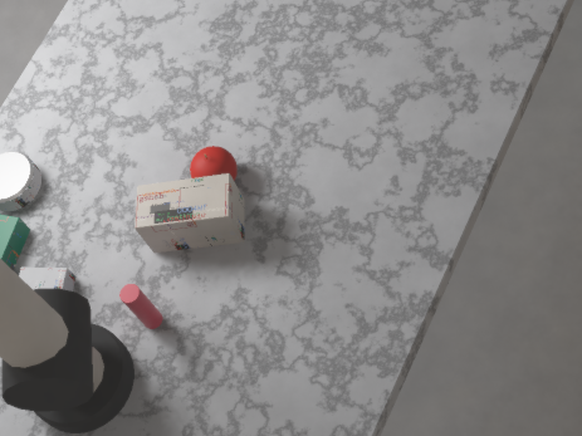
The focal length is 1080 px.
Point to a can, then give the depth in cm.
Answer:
(10, 181), 151.6 cm

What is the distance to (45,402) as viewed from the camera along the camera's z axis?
1.272 meters

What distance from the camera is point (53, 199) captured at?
1.528 meters

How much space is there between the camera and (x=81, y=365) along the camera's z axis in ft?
4.077

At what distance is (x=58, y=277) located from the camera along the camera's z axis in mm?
1428

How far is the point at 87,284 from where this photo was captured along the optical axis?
1447mm

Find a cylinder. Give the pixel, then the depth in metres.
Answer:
(141,305), 1.335 metres

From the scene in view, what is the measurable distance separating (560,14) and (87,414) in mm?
816

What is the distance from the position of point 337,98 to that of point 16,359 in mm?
575

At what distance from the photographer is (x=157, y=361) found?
136.9cm

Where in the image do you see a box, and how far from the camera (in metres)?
[190, 212], 1.373 metres

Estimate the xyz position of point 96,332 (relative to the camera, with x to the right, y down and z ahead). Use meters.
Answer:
(-0.249, 0.146, 1.369)

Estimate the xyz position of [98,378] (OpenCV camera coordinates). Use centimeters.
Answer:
(-23.9, 20.0, 132.7)

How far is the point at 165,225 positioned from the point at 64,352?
22.8 cm

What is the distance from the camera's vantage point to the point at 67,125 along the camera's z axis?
62.43 inches

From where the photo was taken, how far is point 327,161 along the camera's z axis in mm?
1450
